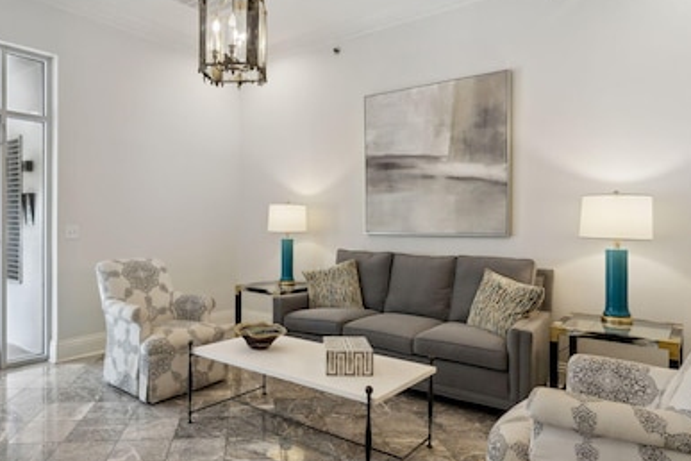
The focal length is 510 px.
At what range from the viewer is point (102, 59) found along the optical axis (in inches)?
175

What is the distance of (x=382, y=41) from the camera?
4824 mm

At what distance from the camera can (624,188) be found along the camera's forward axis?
3.76 metres

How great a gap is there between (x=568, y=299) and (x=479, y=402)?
1134 mm

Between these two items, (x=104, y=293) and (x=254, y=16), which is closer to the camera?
(x=254, y=16)

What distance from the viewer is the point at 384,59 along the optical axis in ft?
15.8

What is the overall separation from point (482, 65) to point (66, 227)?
3.77 metres

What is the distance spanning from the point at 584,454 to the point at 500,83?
122 inches

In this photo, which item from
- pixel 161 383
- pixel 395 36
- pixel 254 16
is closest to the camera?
pixel 254 16

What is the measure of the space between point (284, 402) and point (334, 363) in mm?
1008

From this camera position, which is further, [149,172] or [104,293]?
[149,172]

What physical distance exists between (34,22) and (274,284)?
3.07m

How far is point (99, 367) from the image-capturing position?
4.05 m

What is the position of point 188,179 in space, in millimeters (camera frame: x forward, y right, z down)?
(5249, -1695, -538)

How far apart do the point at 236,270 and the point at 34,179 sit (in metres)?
2.38

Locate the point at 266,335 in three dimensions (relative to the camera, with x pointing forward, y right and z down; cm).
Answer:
(302, -49, 63)

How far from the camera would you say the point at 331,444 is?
283 cm

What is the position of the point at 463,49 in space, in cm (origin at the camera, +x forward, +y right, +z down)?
(441, 95, -150)

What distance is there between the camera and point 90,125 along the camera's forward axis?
436 cm

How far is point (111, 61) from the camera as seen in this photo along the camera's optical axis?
4.53 m

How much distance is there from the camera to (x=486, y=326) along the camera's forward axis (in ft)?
11.8

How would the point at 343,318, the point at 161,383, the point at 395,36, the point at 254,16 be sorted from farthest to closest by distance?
the point at 395,36
the point at 343,318
the point at 161,383
the point at 254,16
